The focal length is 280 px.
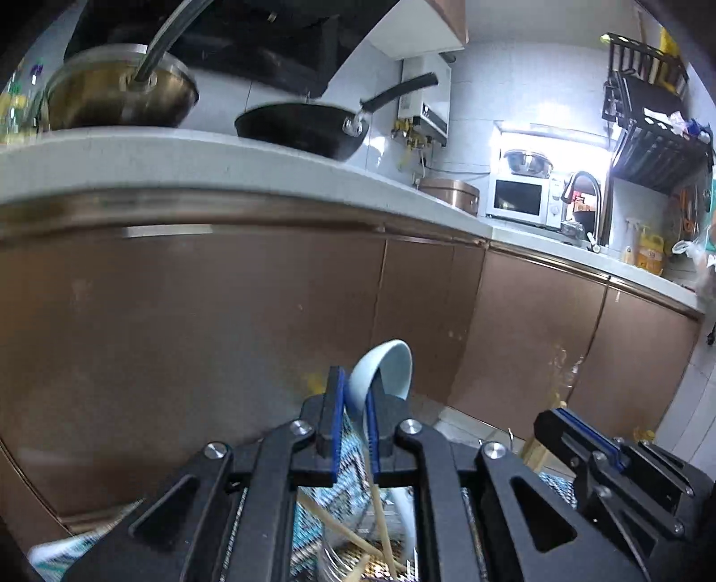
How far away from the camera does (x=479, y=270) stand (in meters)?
0.84

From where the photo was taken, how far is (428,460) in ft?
0.20

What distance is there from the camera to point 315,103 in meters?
0.42

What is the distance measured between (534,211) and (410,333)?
1081mm

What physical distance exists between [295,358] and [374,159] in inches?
42.78

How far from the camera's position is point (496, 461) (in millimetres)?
58

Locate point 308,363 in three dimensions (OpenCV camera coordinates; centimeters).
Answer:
(-6.0, 8.2, 35.7)

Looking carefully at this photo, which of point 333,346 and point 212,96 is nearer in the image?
point 333,346

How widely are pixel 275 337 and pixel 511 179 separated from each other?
4.674 ft

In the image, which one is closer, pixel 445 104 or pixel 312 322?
pixel 312 322

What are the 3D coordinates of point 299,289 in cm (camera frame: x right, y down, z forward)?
(-6.3, -1.3, 31.0)

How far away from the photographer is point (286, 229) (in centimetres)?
27.3

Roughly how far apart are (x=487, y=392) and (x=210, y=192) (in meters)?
1.04

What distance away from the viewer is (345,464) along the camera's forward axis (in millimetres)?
294

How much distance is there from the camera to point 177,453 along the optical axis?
22.9 cm

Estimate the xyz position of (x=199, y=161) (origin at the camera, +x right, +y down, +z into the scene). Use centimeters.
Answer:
(-12.6, -11.4, 17.7)

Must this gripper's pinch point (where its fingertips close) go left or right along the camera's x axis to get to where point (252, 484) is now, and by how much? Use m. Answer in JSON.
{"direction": "left", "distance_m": 0.025}

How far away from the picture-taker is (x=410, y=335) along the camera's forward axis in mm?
567

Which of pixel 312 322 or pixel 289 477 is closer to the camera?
pixel 289 477

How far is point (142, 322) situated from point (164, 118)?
361 mm

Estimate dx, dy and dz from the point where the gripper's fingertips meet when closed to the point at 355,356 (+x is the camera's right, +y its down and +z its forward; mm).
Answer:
(2, 52, 302)

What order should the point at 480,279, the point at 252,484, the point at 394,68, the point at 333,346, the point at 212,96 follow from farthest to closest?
the point at 394,68, the point at 480,279, the point at 212,96, the point at 333,346, the point at 252,484

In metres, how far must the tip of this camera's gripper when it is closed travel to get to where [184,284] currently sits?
0.17

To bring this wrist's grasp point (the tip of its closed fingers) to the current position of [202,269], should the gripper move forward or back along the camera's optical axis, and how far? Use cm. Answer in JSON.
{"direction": "forward", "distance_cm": 8.6}

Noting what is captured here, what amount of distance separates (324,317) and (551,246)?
77.0cm

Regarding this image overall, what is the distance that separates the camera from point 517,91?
1019 millimetres

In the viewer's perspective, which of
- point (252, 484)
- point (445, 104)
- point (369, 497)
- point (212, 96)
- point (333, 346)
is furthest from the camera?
point (445, 104)
